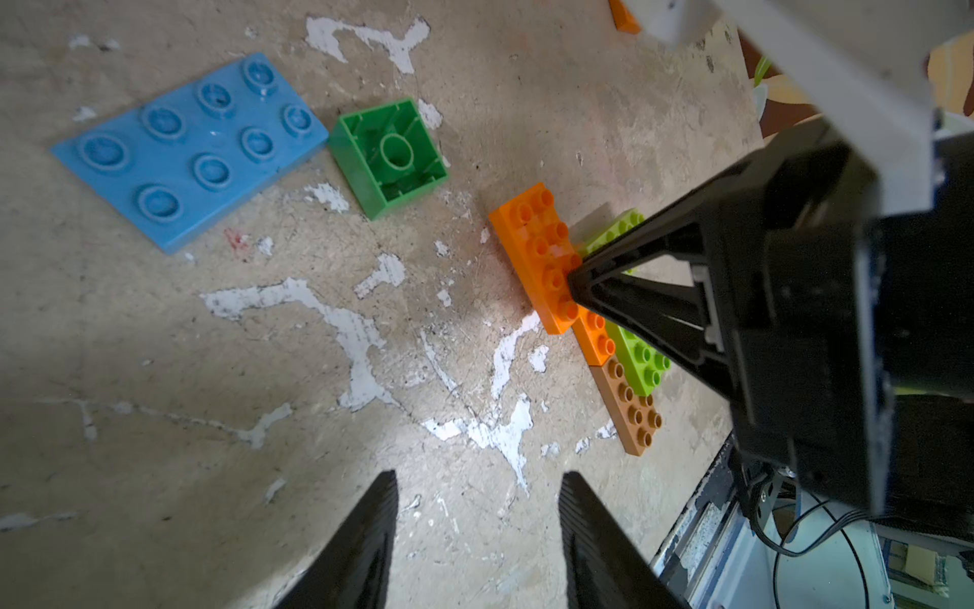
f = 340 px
For someone looking through this camera's viewfinder, is the blue brick @ (184, 157) on their left or right?
[1] right
[2] left
[2]
If depth keying removed only the more distant of the blue brick @ (184, 157) and the orange brick @ (532, 233), would the orange brick @ (532, 233) stay in the picture?
[1] no
[2] yes
[1]
If the image were mirrored left-to-right, which side would the orange brick @ (532, 233) be on relative to the blue brick @ (184, 157), right or left?
[1] left
[2] right
[1]
